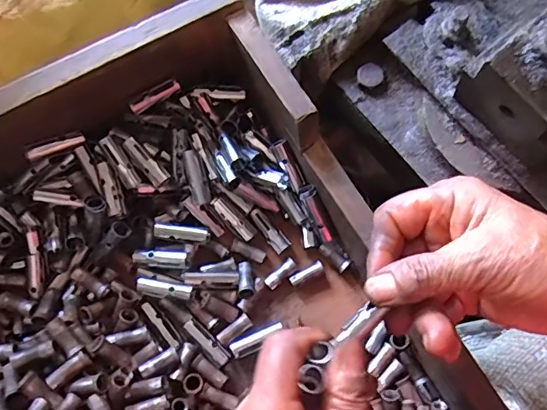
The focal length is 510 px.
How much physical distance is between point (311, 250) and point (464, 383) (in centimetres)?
13.3

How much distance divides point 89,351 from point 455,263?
0.228m

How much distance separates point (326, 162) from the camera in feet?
1.086

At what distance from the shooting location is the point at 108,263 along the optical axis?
35.6 cm

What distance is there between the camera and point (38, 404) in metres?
0.294

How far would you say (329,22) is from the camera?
0.357 metres

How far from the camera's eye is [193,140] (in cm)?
35.6

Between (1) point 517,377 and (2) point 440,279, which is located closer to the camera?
(2) point 440,279

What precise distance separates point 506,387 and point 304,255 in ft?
0.552

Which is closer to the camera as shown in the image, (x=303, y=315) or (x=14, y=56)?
(x=303, y=315)

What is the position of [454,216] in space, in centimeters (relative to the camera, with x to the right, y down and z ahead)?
(9.2, 0.6, 25.1)

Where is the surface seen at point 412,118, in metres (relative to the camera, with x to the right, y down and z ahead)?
(0.099, -0.062, 0.356)

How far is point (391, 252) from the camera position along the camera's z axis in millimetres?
264

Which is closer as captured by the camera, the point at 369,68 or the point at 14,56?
the point at 369,68

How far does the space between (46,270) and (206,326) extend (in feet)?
0.371

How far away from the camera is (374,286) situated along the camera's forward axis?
0.828 ft

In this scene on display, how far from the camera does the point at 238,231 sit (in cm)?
36.1

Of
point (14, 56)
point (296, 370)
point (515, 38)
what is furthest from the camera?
point (14, 56)

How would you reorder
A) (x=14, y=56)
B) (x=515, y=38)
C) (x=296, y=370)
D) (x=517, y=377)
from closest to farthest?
(x=296, y=370) → (x=515, y=38) → (x=517, y=377) → (x=14, y=56)

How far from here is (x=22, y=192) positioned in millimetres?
356

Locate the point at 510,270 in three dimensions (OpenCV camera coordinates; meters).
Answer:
(0.108, 0.030, 0.223)

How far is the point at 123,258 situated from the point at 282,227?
0.113 metres

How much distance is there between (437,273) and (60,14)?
41.7 centimetres
